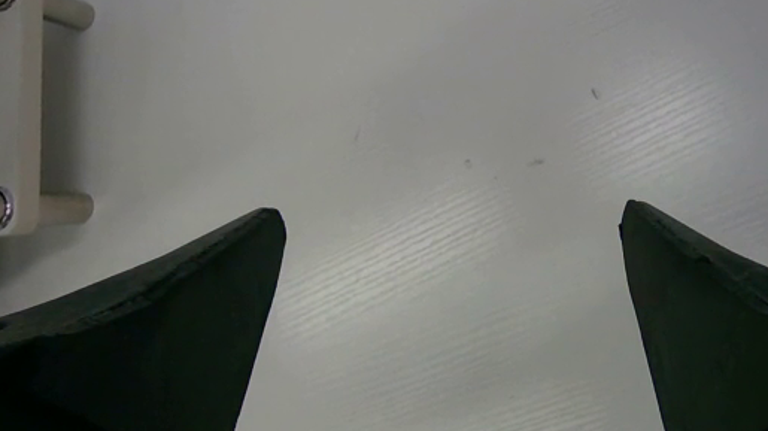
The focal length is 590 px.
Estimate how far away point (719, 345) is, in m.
0.092
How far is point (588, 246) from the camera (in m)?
0.357
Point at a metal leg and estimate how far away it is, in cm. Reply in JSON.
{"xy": [61, 209], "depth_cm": 43.7}
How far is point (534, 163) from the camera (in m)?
0.371
